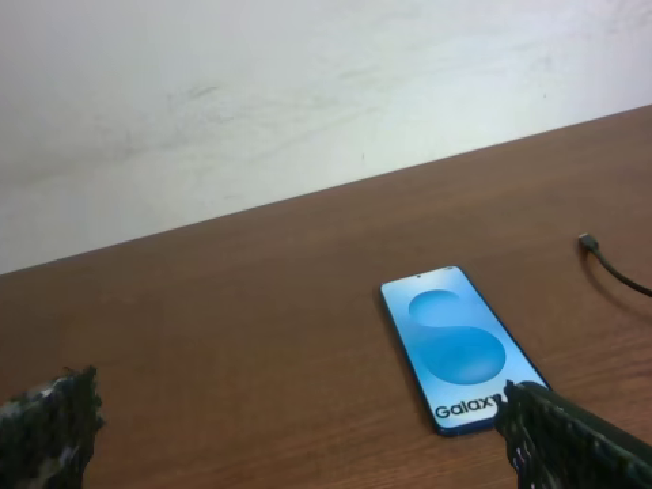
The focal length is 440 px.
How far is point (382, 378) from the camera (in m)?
0.318
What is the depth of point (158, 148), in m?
0.580
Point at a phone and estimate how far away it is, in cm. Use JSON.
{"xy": [465, 355], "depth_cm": 30.8}
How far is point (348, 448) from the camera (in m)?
0.276
